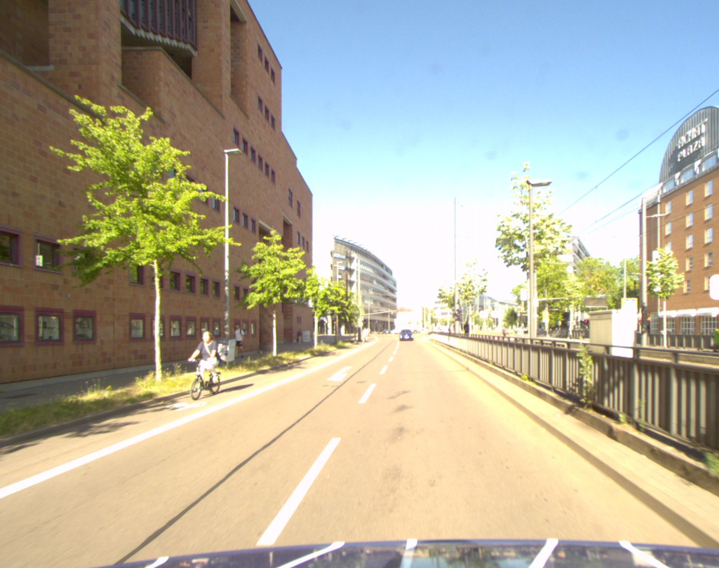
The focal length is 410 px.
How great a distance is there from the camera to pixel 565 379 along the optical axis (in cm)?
639

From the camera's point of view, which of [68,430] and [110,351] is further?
[110,351]

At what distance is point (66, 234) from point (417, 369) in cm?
1202

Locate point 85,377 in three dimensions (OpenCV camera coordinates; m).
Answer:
(-8.19, 2.95, 13.71)

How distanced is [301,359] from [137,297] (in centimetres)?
928

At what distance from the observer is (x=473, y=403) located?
8587 millimetres

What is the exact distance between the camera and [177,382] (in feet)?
41.7

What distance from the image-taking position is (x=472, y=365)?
15830 mm

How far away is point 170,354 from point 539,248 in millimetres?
14843

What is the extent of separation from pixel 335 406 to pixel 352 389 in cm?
260

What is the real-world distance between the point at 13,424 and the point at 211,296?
45.9 ft

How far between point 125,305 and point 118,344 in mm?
1408

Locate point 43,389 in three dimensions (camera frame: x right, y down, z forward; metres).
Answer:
(-8.40, 2.94, 12.26)

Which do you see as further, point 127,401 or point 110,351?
point 110,351

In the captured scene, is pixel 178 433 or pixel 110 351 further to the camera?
pixel 110 351

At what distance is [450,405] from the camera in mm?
8514

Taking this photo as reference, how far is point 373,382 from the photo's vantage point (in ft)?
42.8

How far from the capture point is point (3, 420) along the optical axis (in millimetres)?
8322

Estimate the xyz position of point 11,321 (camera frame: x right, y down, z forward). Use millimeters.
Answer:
(-8659, 1063, 11795)

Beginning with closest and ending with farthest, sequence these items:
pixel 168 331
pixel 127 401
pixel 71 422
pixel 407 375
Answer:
pixel 71 422 < pixel 127 401 < pixel 407 375 < pixel 168 331

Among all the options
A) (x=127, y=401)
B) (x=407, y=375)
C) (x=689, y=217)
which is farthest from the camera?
(x=689, y=217)

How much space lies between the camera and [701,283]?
45.2 meters

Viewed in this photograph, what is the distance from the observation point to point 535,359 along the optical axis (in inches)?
320
